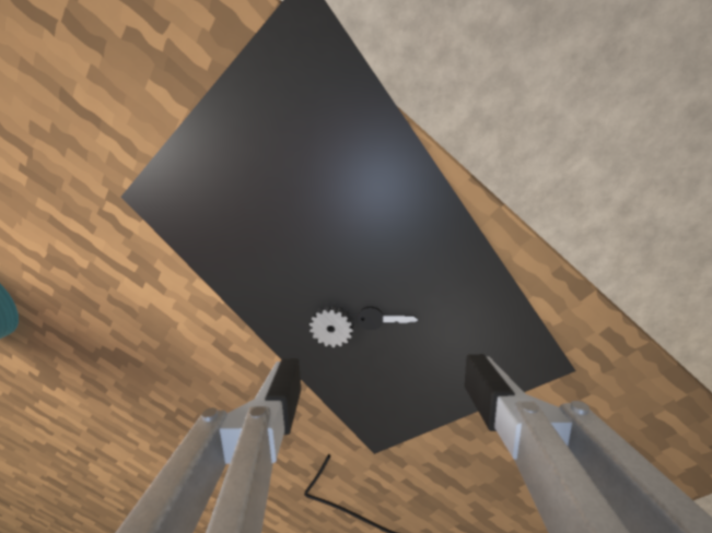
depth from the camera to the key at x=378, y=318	26 centimeters
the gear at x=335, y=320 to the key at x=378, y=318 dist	4 centimeters
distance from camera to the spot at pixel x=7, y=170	26 centimeters
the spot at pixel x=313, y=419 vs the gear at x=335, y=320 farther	the spot at pixel x=313, y=419
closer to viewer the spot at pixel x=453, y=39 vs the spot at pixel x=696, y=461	the spot at pixel x=696, y=461
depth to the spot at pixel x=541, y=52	87 centimeters
